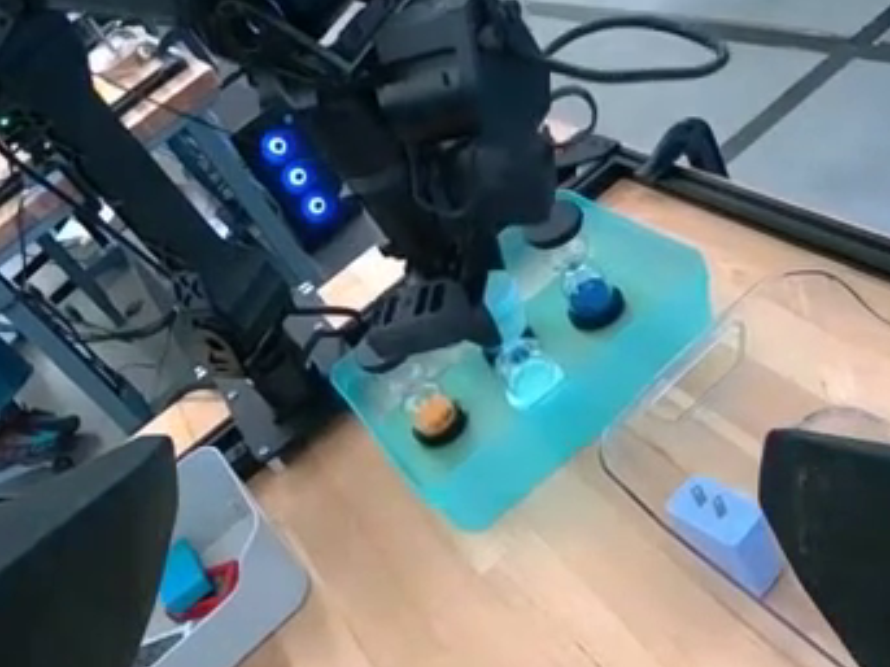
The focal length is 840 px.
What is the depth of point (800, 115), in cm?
208.2
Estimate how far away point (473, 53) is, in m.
0.39
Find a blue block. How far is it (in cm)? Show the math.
Position in the image: (720, 522)
Edge pixels: (677, 488), (779, 569)
Apparent span = sqrt((779 - 677)^2 + (569 - 488)^2) = 130 px
True span: about 6.9 cm
Distance from the camera = focal length * true span / apparent span = 840 * 6.9 / 130 = 44.6 cm
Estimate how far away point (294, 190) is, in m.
2.66
